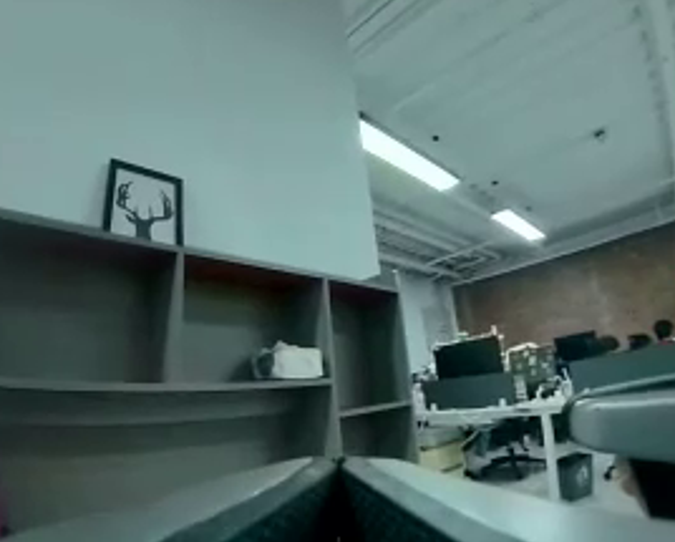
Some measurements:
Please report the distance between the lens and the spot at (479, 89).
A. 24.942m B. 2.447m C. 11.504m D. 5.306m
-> B
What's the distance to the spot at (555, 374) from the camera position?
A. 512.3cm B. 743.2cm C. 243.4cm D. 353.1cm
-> C
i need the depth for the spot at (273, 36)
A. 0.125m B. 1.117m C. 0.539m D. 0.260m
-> B
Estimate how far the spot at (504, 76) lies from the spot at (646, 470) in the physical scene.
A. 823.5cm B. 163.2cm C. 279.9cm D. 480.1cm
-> C
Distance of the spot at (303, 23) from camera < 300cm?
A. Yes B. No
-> A
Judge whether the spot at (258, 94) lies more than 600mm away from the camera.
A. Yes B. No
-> A
